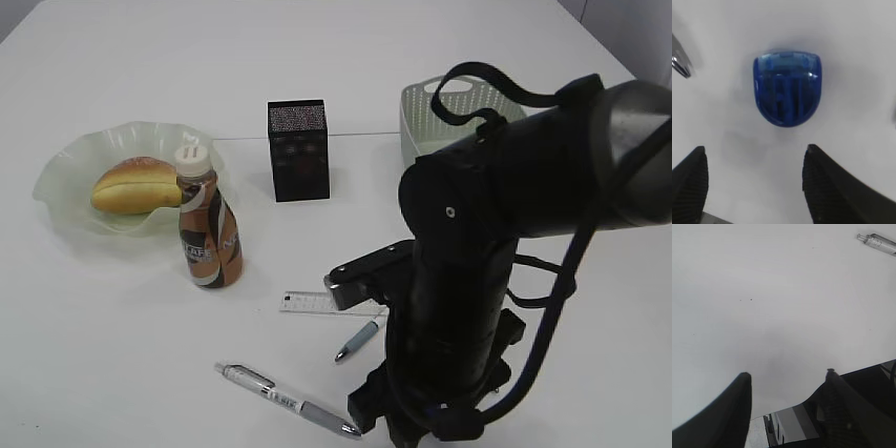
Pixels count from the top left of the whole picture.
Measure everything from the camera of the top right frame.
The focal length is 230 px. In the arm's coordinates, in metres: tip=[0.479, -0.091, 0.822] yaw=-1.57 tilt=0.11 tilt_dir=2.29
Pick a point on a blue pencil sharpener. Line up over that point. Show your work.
Blue pencil sharpener: at (787, 88)
Spot straight below the gripper: (757, 116)
Error right in the picture ~ 0.017 m
Error up in the picture ~ 0.028 m
Picture right, in the arm's axes = (cos(yaw), sin(yaw)) = (cos(-1.57), sin(-1.57)) = (0.001, -1.000)
Picture up, in the arm's axes = (-sin(yaw), cos(yaw)) = (1.000, 0.001)
Move = error right * picture right + error up * picture up = 0.017 * (0.001, -1.000) + 0.028 * (1.000, 0.001) = (0.028, -0.017) m
Target = tip + move = (0.479, -0.091) + (0.028, -0.017) = (0.507, -0.108) m
Length of the move = sqrt(0.028**2 + (-0.017)**2) = 0.033 m
Already lined up (within 0.02 m)? 0.033 >= 0.02, so no
